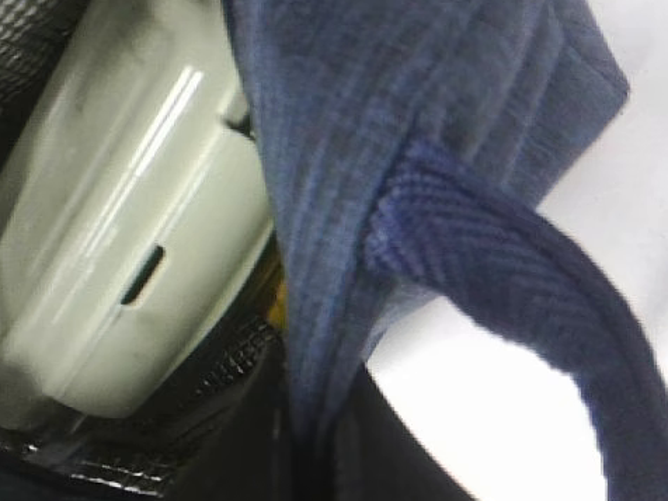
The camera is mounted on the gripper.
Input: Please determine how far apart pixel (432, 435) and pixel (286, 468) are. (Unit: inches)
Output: 7.8 in
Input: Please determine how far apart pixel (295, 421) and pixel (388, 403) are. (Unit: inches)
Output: 0.5 in
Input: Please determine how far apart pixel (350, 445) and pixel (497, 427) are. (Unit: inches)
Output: 7.7 in
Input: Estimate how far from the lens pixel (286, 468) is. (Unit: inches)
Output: 3.2 in
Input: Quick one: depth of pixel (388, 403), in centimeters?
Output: 9.6 cm
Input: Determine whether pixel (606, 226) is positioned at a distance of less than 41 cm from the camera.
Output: yes
